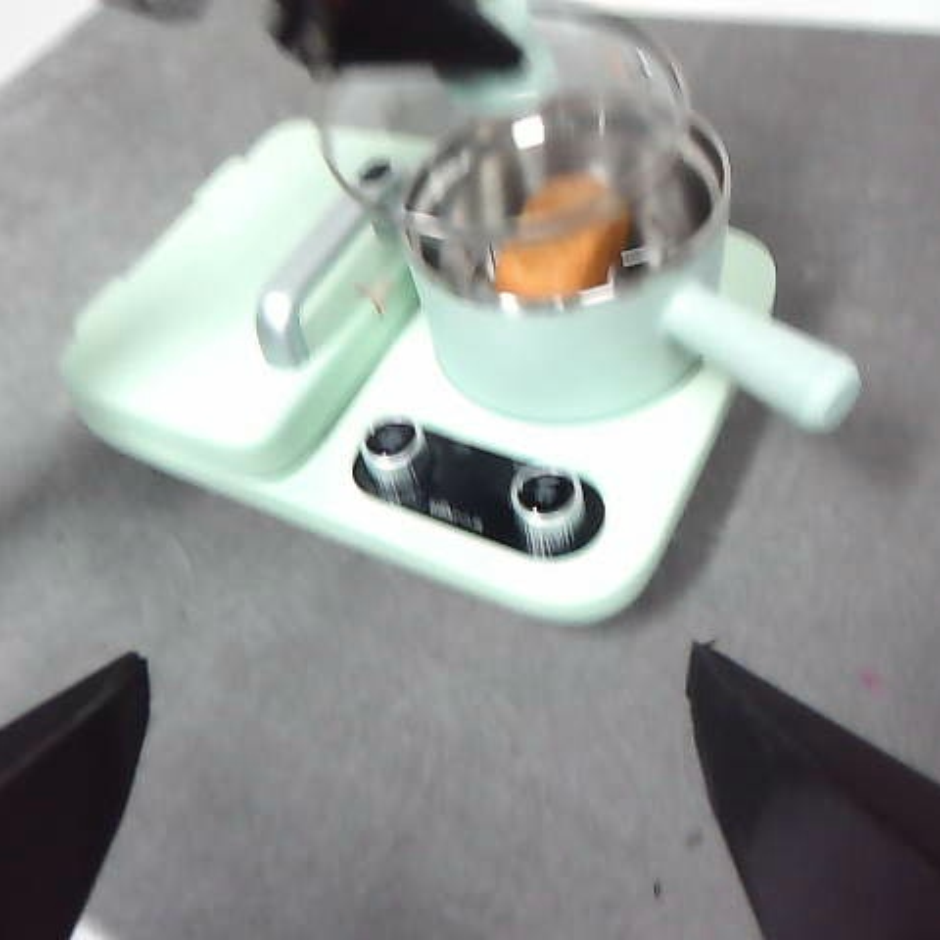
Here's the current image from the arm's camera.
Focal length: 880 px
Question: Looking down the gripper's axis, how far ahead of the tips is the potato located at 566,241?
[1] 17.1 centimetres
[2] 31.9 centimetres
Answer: [2] 31.9 centimetres

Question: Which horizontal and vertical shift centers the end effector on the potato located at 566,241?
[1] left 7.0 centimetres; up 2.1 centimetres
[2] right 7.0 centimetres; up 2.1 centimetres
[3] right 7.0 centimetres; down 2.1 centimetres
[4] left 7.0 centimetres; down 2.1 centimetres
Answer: [2] right 7.0 centimetres; up 2.1 centimetres

